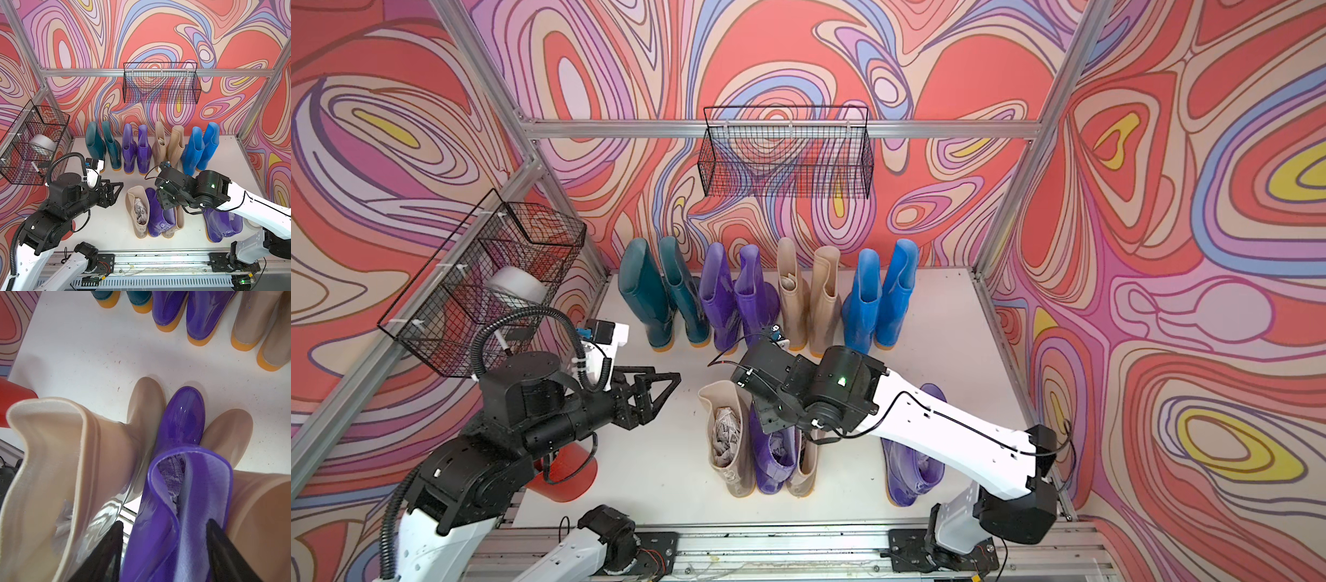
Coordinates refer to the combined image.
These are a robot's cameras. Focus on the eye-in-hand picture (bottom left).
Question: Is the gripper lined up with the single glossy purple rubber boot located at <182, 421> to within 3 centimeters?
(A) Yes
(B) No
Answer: B

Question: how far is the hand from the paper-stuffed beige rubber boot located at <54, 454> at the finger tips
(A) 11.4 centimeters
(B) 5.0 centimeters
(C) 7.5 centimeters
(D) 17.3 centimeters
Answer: A

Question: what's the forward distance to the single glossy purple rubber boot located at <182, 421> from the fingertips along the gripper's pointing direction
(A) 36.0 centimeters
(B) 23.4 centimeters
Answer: B

